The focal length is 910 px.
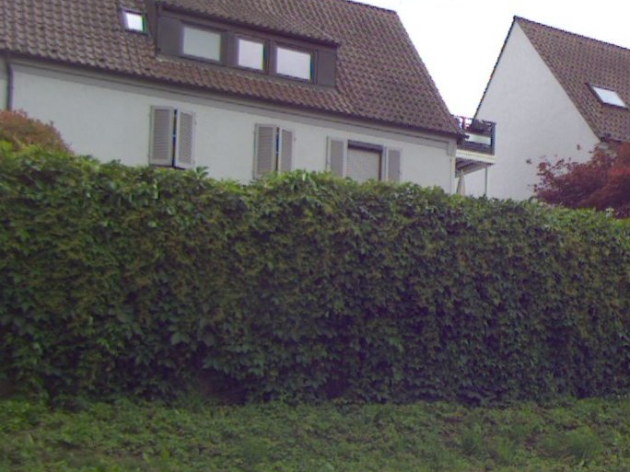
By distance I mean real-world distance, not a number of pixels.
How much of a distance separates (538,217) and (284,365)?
14.6ft

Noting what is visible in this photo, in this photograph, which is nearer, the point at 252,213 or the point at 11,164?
the point at 11,164

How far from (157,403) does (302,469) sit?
2.05m

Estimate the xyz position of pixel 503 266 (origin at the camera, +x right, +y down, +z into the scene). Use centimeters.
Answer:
(277, 41, 1313)

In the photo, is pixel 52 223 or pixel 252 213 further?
pixel 252 213

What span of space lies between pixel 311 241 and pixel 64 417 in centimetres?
379

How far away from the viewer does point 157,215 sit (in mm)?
11376

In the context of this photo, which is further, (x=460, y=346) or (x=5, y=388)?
(x=460, y=346)

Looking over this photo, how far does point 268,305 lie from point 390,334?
172 cm

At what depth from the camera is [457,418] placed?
37.8ft

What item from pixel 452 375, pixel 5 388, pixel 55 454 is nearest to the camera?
pixel 55 454

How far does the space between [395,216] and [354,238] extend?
0.67 m

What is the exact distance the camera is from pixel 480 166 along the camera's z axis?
3361cm

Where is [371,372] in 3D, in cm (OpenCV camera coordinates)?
(78, 176, 1221)

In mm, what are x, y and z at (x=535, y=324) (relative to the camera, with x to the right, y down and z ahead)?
(3302, 1245, 13254)

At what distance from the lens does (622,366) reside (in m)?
13.9

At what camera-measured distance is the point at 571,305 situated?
1337cm

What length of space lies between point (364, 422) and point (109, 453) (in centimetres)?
312

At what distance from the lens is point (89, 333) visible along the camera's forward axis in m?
10.9

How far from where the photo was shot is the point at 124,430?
9.97 metres

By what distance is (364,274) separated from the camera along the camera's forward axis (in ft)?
40.3

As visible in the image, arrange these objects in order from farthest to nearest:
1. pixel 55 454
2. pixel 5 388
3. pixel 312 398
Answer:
1. pixel 312 398
2. pixel 5 388
3. pixel 55 454

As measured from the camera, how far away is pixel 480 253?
12994 mm
